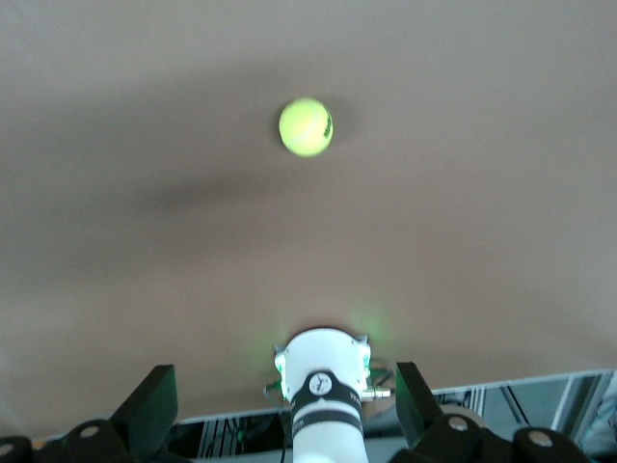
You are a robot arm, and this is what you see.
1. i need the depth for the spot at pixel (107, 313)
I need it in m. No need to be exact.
approximately 0.67 m
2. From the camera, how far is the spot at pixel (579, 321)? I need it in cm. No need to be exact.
approximately 72 cm
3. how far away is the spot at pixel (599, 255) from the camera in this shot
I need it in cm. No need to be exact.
approximately 63 cm
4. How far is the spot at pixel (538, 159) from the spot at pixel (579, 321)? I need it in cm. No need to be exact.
approximately 38 cm
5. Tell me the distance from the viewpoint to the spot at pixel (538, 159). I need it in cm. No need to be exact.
approximately 53 cm
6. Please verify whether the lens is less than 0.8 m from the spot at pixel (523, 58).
yes
